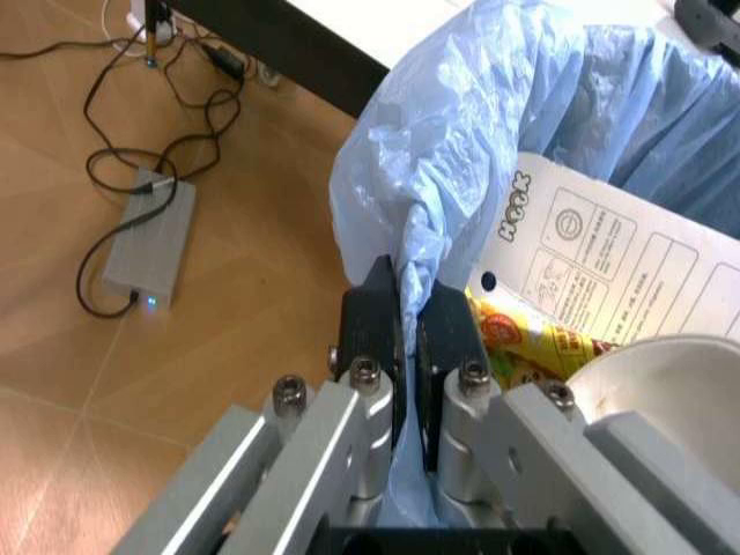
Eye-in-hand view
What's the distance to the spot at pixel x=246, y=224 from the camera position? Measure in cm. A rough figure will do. ~106 centimetres
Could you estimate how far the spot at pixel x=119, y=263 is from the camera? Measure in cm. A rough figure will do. ~84 centimetres
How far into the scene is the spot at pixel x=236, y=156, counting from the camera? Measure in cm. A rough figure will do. ~114 centimetres
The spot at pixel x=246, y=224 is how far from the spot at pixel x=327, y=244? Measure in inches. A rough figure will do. ~9 inches
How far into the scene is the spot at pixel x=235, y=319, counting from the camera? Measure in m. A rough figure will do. ~0.94 metres
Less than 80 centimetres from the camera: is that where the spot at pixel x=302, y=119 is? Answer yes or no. no
